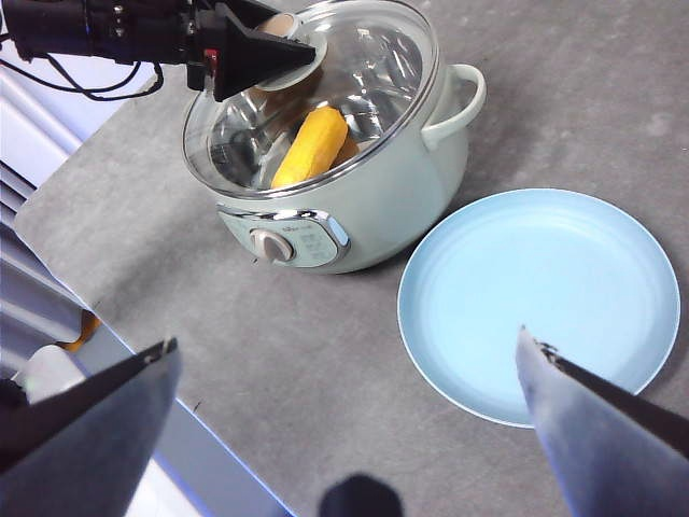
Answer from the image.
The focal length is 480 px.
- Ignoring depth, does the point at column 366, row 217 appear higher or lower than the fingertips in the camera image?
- In the camera image, the point at column 366, row 217 appears higher than the fingertips.
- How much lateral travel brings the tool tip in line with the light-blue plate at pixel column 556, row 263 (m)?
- To line the gripper up with the light-blue plate at pixel column 556, row 263, it needs to move 0.165 metres to the right.
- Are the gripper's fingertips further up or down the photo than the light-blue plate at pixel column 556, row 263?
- The gripper's fingertips are further down in the photo.
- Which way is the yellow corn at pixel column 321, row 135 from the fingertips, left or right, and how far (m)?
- The side offset from the fingertips to the yellow corn at pixel column 321, row 135 works out to 0.029 metres to the left.
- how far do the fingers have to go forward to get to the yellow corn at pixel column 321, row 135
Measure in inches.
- For the fingertips to be even with the yellow corn at pixel column 321, row 135, the arm must advance 14.1 inches.
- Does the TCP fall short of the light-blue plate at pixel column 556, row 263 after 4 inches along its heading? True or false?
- true
